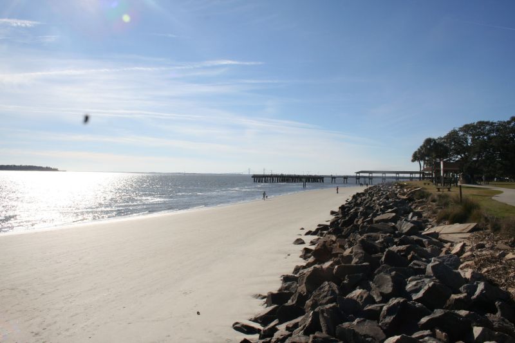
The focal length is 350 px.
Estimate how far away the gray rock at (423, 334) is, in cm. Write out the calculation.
Edge pixels: (412, 337), (431, 332)
True span ~ 22.4 cm
Span in pixels = sqrt((431 - 412)**2 + (337 - 332)**2) = 20 px
Distance = focal length * true span / span in pixels = 350 * 22.4 / 20 = 392.0 cm
